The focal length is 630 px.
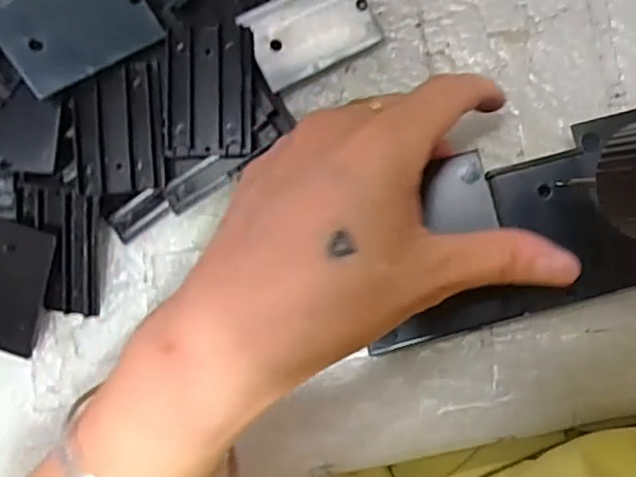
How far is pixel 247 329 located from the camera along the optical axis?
185mm

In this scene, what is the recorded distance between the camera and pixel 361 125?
202 millimetres

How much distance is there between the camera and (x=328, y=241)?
0.620ft

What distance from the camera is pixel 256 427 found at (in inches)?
10.97

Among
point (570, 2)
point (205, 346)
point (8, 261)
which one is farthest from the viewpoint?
point (8, 261)

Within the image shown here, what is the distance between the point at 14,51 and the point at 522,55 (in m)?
0.207

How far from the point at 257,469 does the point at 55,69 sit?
182mm

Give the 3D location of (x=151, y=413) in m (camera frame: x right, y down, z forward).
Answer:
(-0.043, 0.048, 0.190)

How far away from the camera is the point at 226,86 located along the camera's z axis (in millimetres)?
278

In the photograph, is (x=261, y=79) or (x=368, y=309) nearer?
(x=368, y=309)

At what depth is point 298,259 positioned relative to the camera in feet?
0.619

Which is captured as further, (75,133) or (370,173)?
(75,133)

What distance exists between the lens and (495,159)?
0.887ft

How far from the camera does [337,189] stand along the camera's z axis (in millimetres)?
192

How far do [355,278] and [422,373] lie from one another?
3.92 inches

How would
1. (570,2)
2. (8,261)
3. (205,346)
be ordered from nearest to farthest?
(205,346)
(570,2)
(8,261)

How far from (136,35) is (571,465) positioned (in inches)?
9.44

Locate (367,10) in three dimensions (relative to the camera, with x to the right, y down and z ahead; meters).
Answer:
(0.023, -0.101, 0.278)

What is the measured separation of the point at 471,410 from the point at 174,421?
134mm

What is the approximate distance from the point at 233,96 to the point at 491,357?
15.7 cm

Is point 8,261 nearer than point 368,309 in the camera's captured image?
No

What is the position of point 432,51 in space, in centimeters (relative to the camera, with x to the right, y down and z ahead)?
(5.3, -8.6, 28.1)

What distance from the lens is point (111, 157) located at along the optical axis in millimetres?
285
